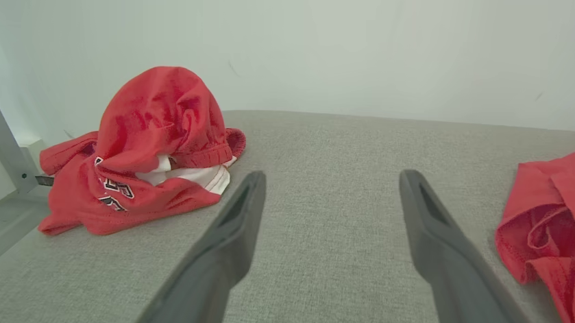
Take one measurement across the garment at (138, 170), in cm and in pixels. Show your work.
Actual span ≈ 11.4 cm
Edge pixels: (116, 94), (152, 218)
Span in pixels = √((152 - 116)² + (218 - 94)²) = 129 px
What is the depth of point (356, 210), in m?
0.295
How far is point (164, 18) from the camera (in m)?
0.650
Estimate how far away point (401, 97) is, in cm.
64.7
